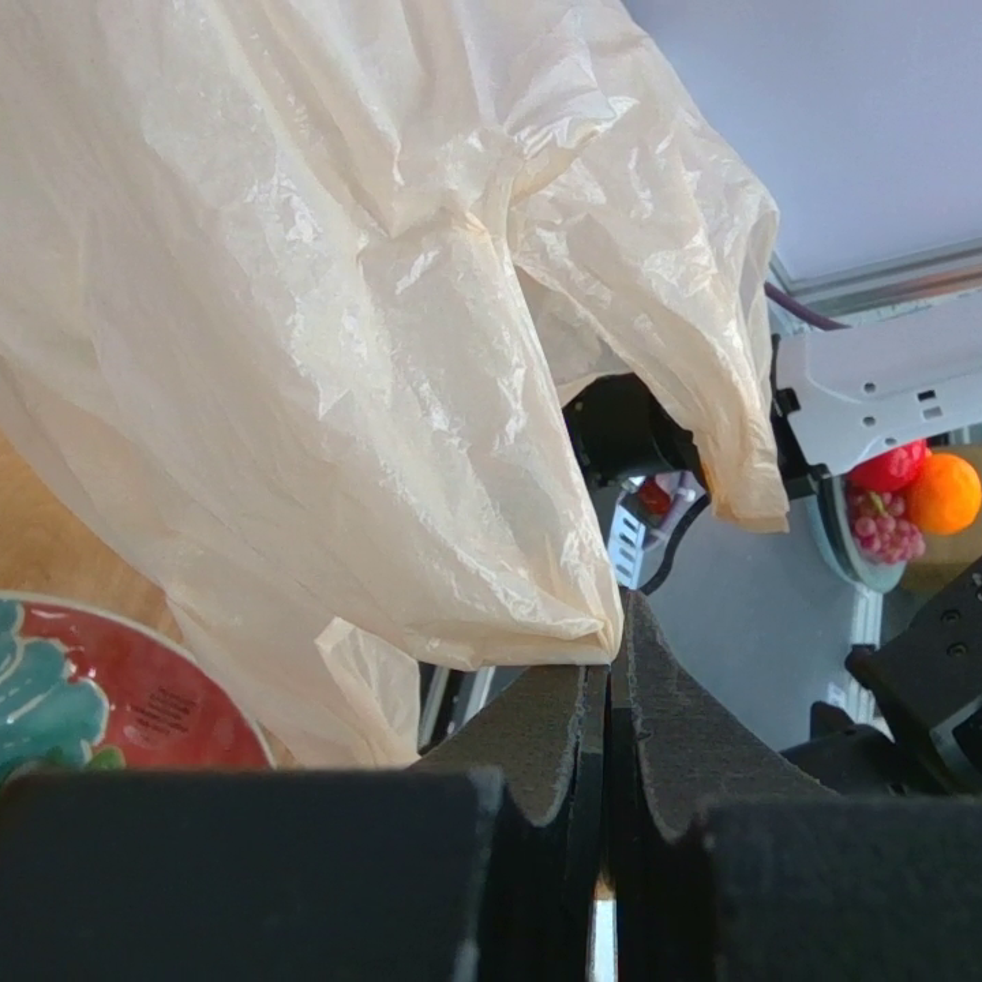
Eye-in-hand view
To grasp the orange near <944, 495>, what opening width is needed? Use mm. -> approximately 66 millimetres
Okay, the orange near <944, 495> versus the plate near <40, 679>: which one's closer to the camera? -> the plate
